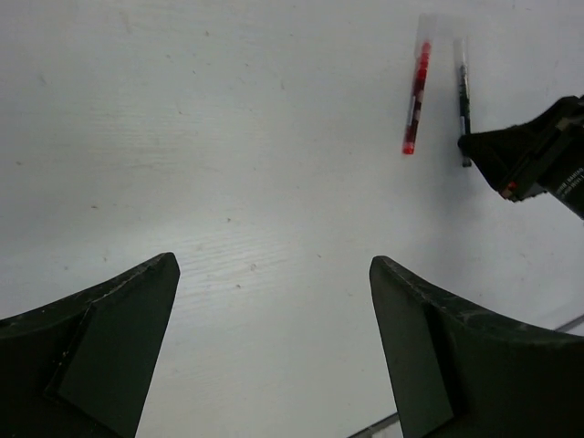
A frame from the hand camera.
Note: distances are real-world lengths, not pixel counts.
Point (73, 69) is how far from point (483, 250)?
about 47.0 centimetres
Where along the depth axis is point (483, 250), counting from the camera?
about 45.5 centimetres
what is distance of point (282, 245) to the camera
about 31.0 centimetres
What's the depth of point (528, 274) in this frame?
about 51.9 centimetres
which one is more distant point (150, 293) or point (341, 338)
point (341, 338)
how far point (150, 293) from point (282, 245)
about 19.3 centimetres
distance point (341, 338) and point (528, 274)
about 34.5 centimetres
